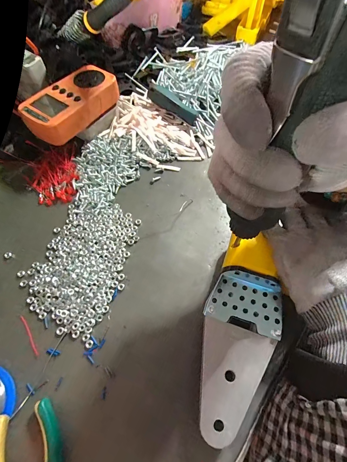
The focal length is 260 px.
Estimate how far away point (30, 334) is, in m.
0.251
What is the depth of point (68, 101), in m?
0.327
